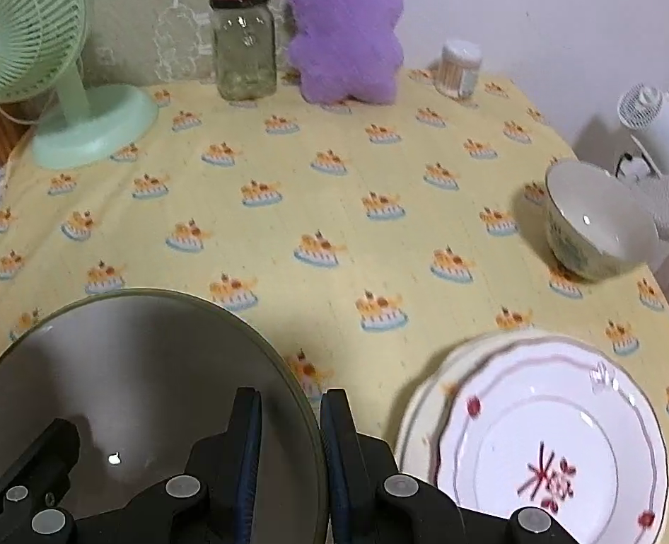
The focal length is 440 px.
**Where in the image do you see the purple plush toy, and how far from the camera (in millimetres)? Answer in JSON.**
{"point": [348, 19], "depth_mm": 439}

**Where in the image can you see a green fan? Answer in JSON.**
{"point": [8, 33]}

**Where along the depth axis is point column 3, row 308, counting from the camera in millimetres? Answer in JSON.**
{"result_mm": 306}

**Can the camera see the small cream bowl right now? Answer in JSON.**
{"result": true}

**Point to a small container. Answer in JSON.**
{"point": [461, 68]}

